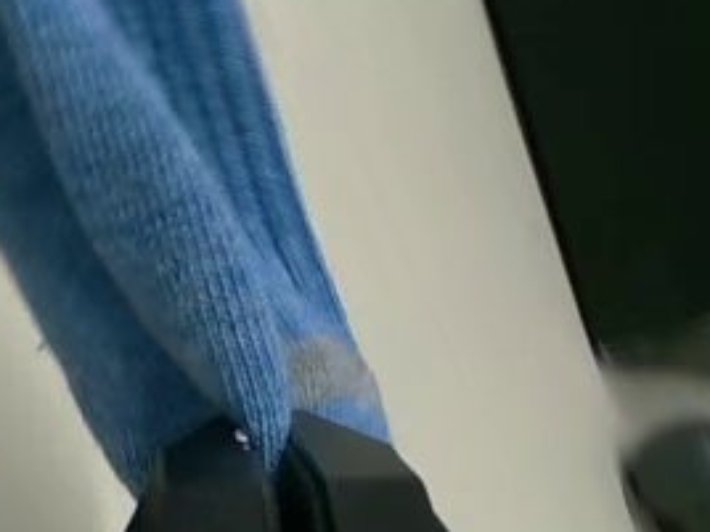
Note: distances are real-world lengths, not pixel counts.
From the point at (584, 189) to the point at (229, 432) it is 40.0 cm.
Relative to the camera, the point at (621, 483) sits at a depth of 43.5 cm.
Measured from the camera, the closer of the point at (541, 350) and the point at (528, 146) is the point at (541, 350).
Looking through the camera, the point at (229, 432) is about 8.2 cm away.
